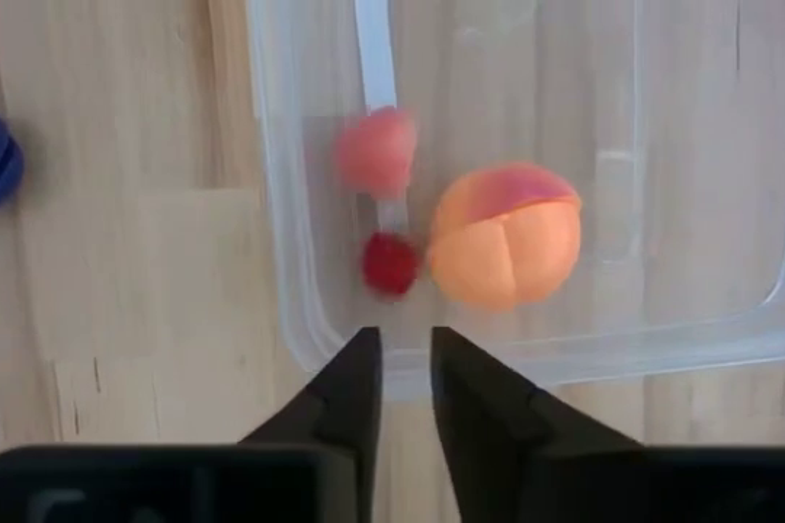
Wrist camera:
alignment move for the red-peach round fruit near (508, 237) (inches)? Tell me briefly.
1.4 inches right and 0.4 inches up, roughly.
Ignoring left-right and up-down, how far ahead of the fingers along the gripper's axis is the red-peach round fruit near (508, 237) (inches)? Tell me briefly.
About 2.0 inches along the axis.
